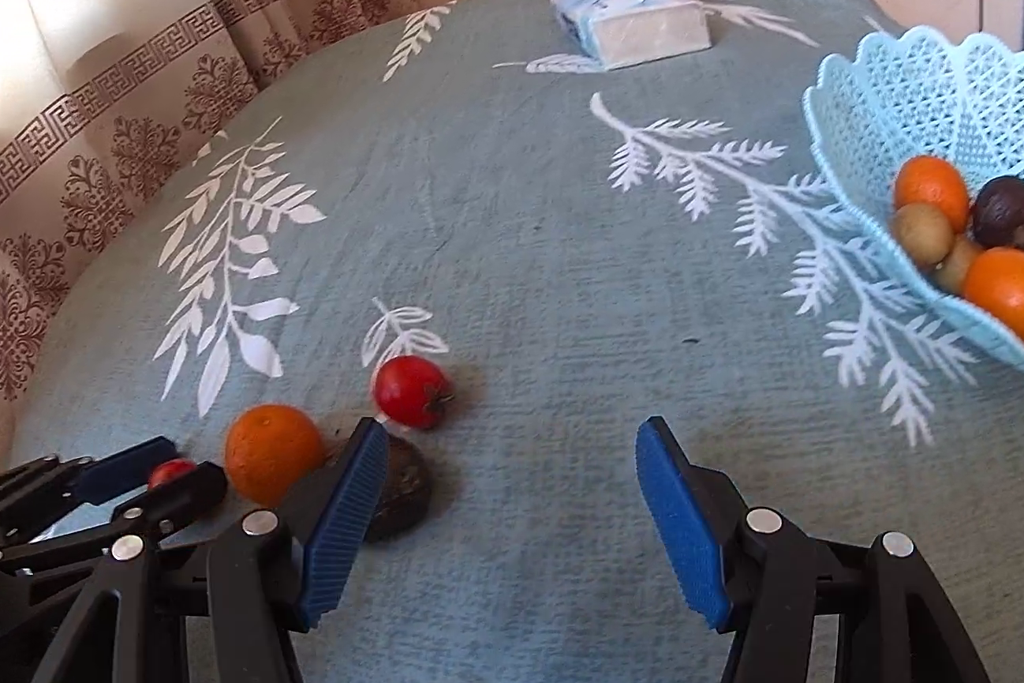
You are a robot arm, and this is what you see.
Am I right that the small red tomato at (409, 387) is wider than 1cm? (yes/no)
Yes
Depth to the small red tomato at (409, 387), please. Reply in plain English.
That's 15.9cm.
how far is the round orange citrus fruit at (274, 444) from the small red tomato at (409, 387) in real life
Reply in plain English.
I get 5.2cm.
